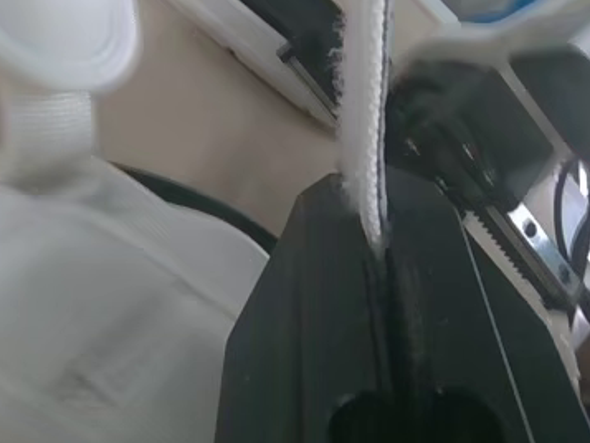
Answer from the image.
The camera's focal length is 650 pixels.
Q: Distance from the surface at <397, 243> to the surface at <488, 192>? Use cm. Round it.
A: I get 13cm.
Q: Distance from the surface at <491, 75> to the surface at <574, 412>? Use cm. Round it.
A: I get 13cm.
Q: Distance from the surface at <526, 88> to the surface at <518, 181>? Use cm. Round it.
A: I get 3cm.
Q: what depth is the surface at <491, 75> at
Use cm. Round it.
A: That's 17cm.
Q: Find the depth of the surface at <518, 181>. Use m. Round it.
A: I'd estimate 0.18m.
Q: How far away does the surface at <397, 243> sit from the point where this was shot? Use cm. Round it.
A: I'd say 7cm.
